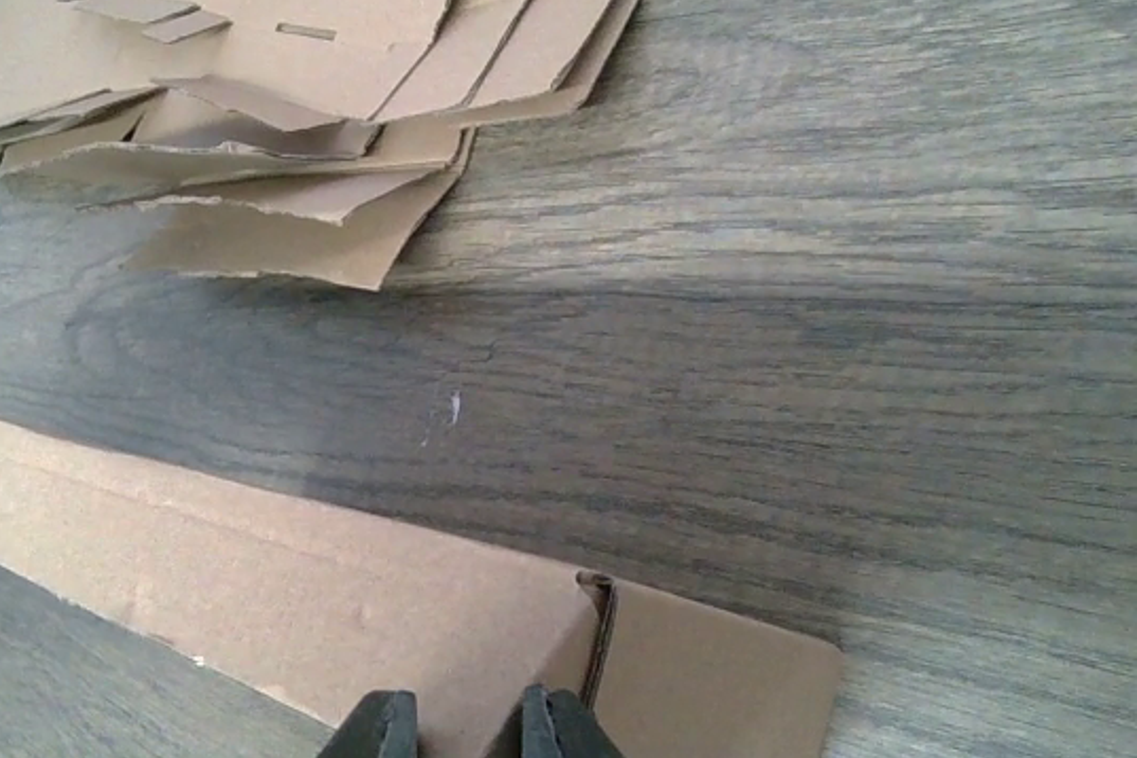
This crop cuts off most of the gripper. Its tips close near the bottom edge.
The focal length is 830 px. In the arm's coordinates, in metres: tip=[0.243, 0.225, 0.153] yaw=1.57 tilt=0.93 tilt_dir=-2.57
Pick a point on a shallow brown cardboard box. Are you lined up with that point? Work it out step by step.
Shallow brown cardboard box: pixel (320, 604)
Going straight down, the gripper lands at: (469, 738)
Offset right in the picture ≈ -0.028 m
Offset up in the picture ≈ 0.017 m
Picture right, in the arm's axes = (cos(yaw), sin(yaw)) = (cos(1.57), sin(1.57)) = (0.001, 1.000)
Picture up, in the arm's axes = (-sin(yaw), cos(yaw)) = (-1.000, 0.001)
Move = offset right × picture right + offset up × picture up = -0.028 × (0.001, 1.000) + 0.017 × (-1.000, 0.001) = (-0.017, -0.028) m
New position = tip + move = (0.243, 0.225) + (-0.017, -0.028) = (0.226, 0.197) m
Length of the move = √((-0.017)² + (-0.028)²) = 0.033 m
Lined up (within 0.02 m)? 0.033 ≥ 0.02, so no
